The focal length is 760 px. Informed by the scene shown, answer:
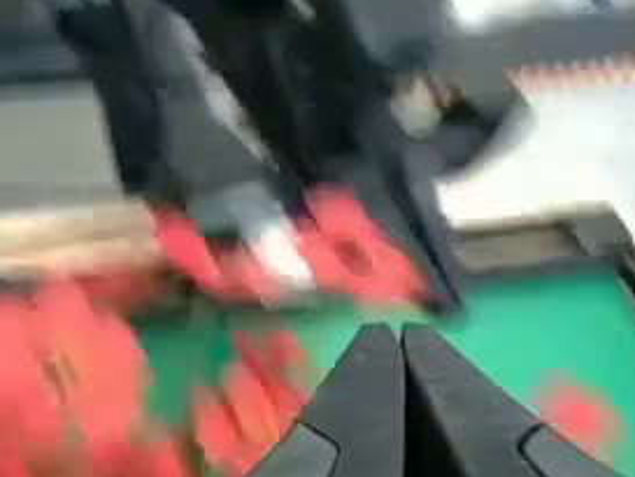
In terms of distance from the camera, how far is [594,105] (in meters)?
2.625

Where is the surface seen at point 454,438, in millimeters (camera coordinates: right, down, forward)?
(13, 19, 72)

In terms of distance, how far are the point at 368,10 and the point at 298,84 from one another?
52 millimetres

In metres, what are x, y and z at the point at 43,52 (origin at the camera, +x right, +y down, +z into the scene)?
(-0.349, -0.237, 0.960)

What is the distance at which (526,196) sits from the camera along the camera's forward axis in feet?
2.487

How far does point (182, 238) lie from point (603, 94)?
8.742ft

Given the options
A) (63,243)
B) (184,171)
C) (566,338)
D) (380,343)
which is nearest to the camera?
(380,343)

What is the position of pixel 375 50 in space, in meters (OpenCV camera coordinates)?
(0.023, -0.074, 0.293)

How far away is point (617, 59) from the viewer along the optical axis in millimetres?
2868

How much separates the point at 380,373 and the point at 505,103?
0.294 m

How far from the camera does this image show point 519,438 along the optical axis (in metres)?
0.070

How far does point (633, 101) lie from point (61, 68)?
7.267 feet

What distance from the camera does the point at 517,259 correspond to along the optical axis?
2.258 feet

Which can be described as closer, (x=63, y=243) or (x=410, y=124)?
(x=410, y=124)

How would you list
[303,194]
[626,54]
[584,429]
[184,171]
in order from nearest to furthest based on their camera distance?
[184,171], [303,194], [584,429], [626,54]

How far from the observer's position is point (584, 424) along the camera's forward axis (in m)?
0.563

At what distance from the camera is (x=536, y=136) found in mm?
2486

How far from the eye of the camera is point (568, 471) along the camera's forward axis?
6.5 cm

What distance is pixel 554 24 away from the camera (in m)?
3.127

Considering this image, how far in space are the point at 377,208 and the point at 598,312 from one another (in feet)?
1.337

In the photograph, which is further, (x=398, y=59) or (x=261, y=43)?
(x=261, y=43)

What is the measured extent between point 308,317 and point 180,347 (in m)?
0.110

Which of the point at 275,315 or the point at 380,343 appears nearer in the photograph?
the point at 380,343
